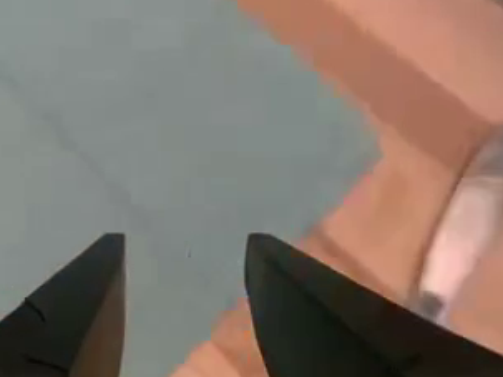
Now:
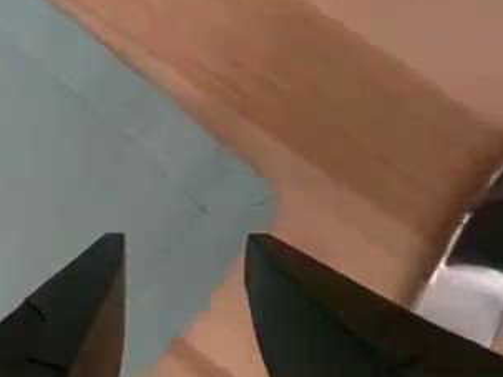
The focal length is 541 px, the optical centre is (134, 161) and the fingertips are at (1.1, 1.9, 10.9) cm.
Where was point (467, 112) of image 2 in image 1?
[466, 106]
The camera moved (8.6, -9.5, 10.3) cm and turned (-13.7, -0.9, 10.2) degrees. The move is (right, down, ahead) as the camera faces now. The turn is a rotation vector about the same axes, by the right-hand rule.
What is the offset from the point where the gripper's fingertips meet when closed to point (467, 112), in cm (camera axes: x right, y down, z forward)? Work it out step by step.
Match in image 1: (466, 106)
Lens distortion: small
Without the rotation = (466, 106) rotated by (13.7, 0.9, -10.2) degrees = (473, -97)
Parallax in y = -97 - 112 = -209 px
Pixels from centre = -97 - 161 = -258 px
Depth = (focal length * move down - pixels from centre * move ahead) / parallax = (541 * (-9.5) - (-258) * 10.3) / (-209) = (-5139.5 - (-2657.4)) / (-209) = -2482.1 / (-209) = 11.9 cm
Right of the camera = (x - centre x) * depth / focal length = (467 - 134) * 11.9 / 541 = 7.3 cm
Down from the camera = (y - centre y) * depth / focal length = (112 - 161) * 11.9 / 541 = -1.1 cm
Offset = (right, down, depth) - fingertips = (7.3, -1.1, 11.9) - (1.1, 1.9, 10.9) = (6.2, -3.0, 1.0) cm
If I closed now, would that point be between the fingertips? no
